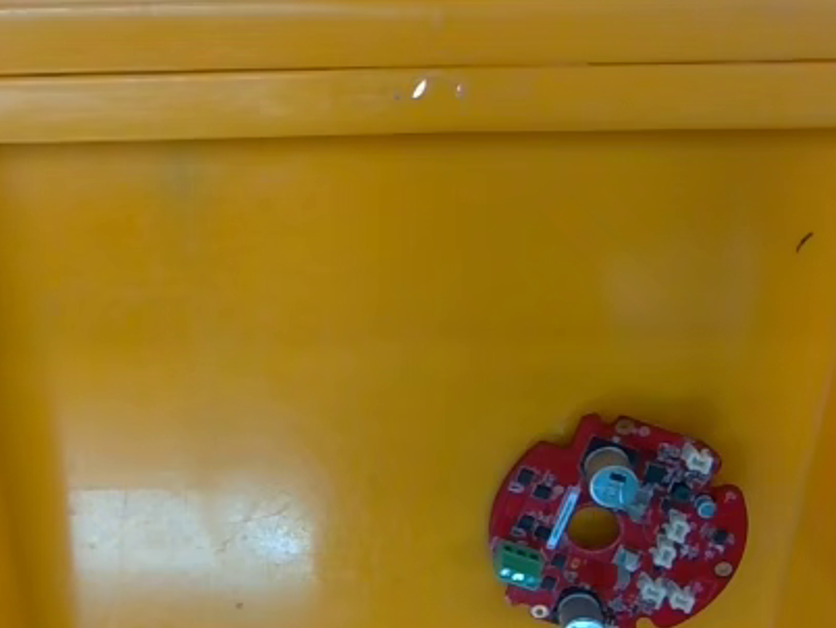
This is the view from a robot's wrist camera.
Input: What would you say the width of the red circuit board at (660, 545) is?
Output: 0.089 m
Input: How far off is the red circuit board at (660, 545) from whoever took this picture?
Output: 0.294 m
